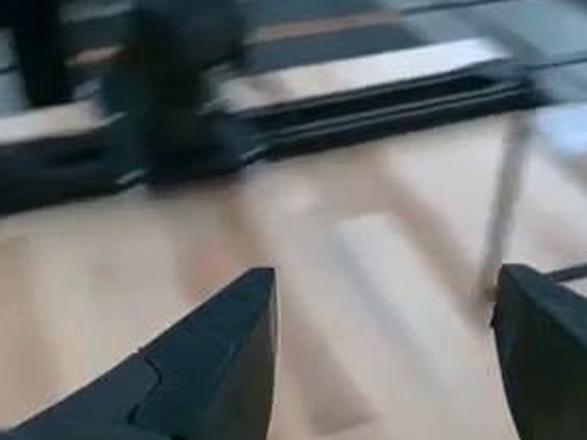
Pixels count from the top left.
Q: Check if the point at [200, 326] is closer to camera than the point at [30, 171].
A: Yes
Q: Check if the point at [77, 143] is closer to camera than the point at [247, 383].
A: No
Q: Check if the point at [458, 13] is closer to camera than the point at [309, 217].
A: No
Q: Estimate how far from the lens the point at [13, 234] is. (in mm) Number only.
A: 560
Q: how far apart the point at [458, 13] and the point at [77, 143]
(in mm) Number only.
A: 2920
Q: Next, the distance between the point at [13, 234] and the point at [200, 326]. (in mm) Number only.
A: 522
